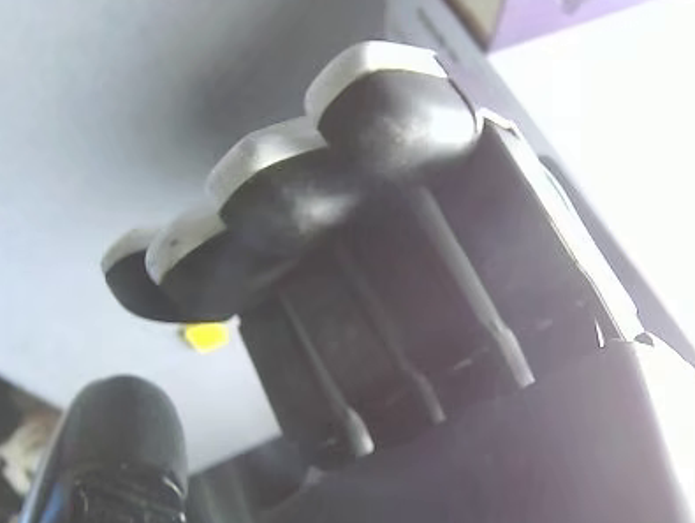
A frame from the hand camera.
The distance between the lens and the spot at 662,99 is 21.1 centimeters.
As the crow flies, the spot at 664,95 to the spot at 639,97 is 1.2 centimeters.
Looking at the spot at 676,11 and the spot at 577,108, what sits nearer the lens is the spot at 577,108.
The spot at 240,464 is farther from the camera than the spot at 639,97 by 39.6 centimeters.
From the lens, the spot at 664,95 is about 21.1 centimeters away.
Looking through the camera, the spot at 495,69 is about 21.6 centimeters away.
From the spot at 676,11 to the spot at 240,464 it is 54.2 centimeters.
